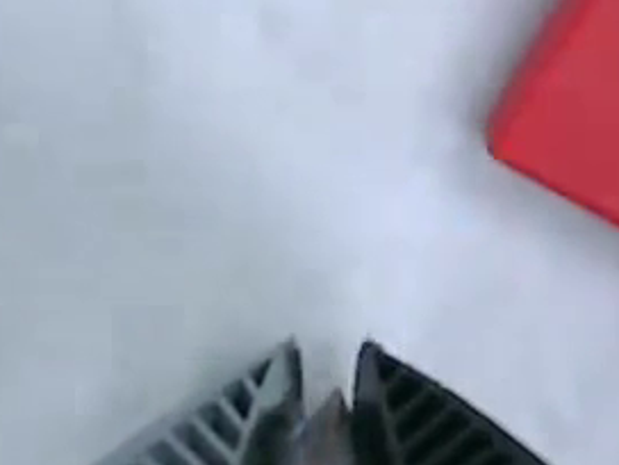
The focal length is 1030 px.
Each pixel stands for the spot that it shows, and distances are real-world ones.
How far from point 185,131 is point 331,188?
1.8 cm

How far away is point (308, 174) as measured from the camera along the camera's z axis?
4.77 inches

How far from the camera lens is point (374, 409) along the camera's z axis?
0.371 ft

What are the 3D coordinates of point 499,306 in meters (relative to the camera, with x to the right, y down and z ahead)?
(0.024, 0.009, 0.127)

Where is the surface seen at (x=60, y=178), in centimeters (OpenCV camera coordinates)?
(-2.9, -0.6, 12.2)

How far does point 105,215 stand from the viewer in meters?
0.124

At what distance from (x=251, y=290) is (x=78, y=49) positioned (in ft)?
0.115

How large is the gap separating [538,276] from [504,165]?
0.018 metres

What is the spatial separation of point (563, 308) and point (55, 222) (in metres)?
0.063

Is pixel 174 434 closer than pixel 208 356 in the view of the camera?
Yes

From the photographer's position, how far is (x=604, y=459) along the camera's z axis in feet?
0.443

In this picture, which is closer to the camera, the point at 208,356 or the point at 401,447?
the point at 401,447

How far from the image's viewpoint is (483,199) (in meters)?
0.122

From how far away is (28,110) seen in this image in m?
0.119

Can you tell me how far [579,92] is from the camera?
0.359ft

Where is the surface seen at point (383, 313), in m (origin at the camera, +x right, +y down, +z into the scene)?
(0.009, 0.010, 0.128)

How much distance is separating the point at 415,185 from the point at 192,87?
2.8 cm

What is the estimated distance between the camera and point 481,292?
0.415 ft

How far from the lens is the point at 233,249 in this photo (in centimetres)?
12.5
